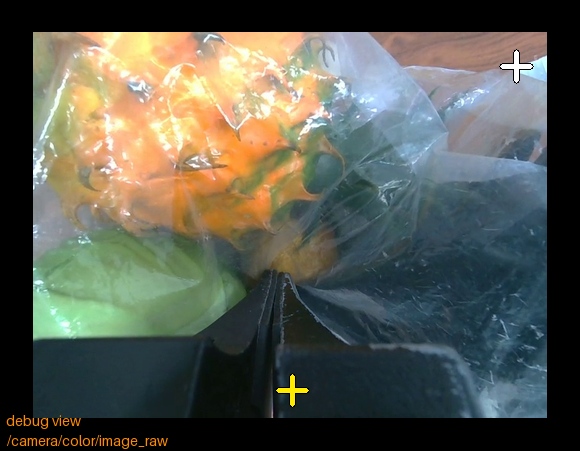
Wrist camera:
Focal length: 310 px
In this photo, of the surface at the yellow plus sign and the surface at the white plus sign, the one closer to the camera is the surface at the yellow plus sign.
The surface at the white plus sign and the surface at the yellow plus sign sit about 307 mm from each other.
